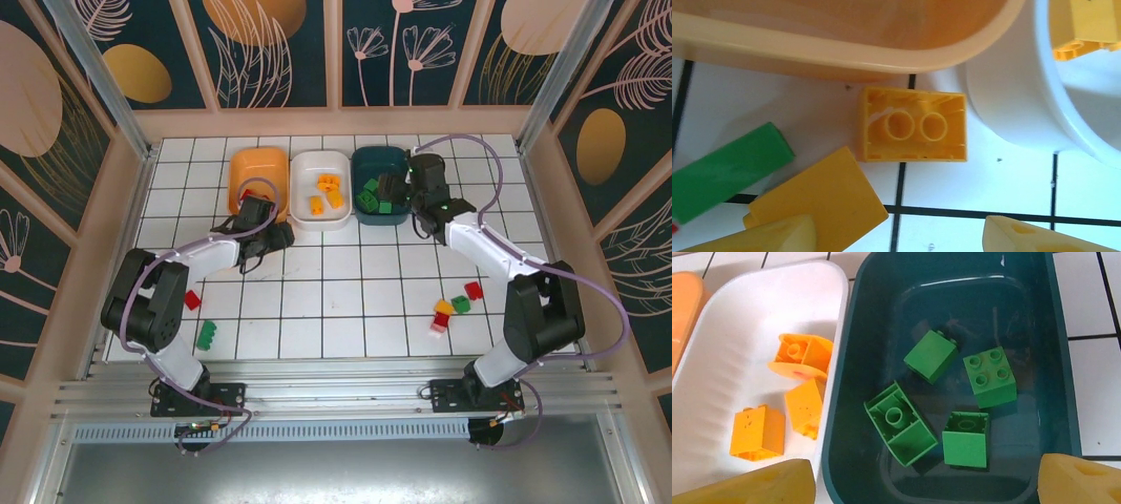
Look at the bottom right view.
* **jaw tip to the teal tray at column 978, row 277 distance:** 27.3cm
